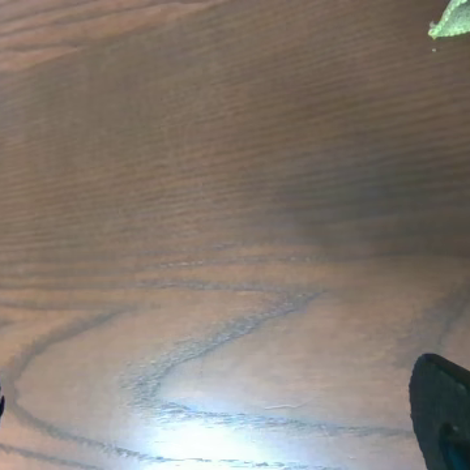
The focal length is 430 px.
left/right distance from the fingertips to the green cloth at (x=461, y=18)
Measure in centimetres. A rough figure will do. Answer: Right by 13 centimeters.
Report the distance the green cloth at (x=461, y=18) lies ahead of the fingertips along the gripper's heading. Measure in centimetres. A rough figure will do. Answer: About 16 centimeters.
